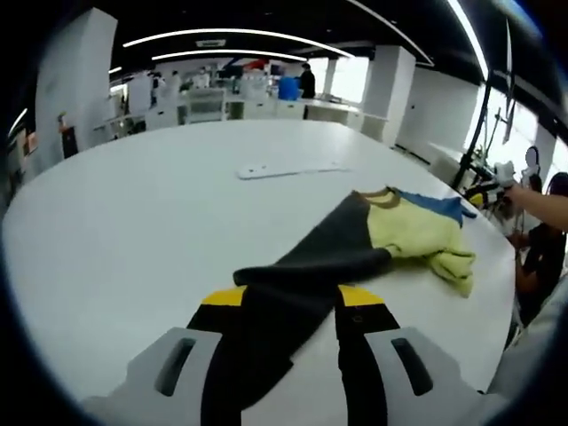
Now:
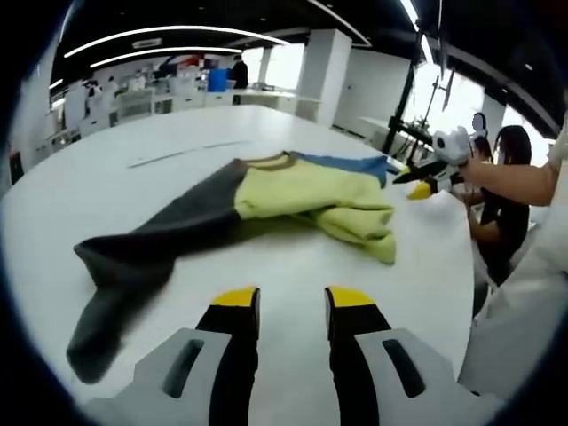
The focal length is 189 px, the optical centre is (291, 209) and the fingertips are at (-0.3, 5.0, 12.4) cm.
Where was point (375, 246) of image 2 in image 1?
[461, 283]
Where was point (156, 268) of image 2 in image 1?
[322, 300]
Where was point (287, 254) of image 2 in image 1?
[408, 287]
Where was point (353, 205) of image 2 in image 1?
[453, 251]
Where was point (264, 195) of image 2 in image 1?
[397, 236]
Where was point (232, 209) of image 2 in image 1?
[379, 248]
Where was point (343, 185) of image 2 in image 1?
[446, 232]
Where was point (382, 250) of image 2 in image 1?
[464, 286]
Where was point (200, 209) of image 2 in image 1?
[344, 242]
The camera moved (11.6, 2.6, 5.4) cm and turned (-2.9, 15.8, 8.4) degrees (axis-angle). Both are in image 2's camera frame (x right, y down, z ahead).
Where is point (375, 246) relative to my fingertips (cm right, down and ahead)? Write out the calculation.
Match in image 1: (461, 283)
Lens distortion: too large to triangulate
Depth ≈ 19.1 cm
Right of the camera ≈ 9.2 cm
Down from the camera ≈ 4.1 cm
Offset = (right, down, depth) − fingertips = (9.2, 4.1, 19.1) − (-0.3, 5.0, 12.4) = (9.5, -0.9, 6.7) cm
Is that point where the fingertips would close? no
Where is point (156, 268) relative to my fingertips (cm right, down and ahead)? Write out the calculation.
Match in image 1: (322, 300)
Lens distortion: too large to triangulate
Depth ≈ 12.9 cm
Right of the camera ≈ -11.9 cm
Down from the camera ≈ 5.2 cm
Offset = (right, down, depth) − fingertips = (-11.9, 5.2, 12.9) − (-0.3, 5.0, 12.4) = (-11.6, 0.2, 0.5) cm
Is that point where the fingertips would close? no
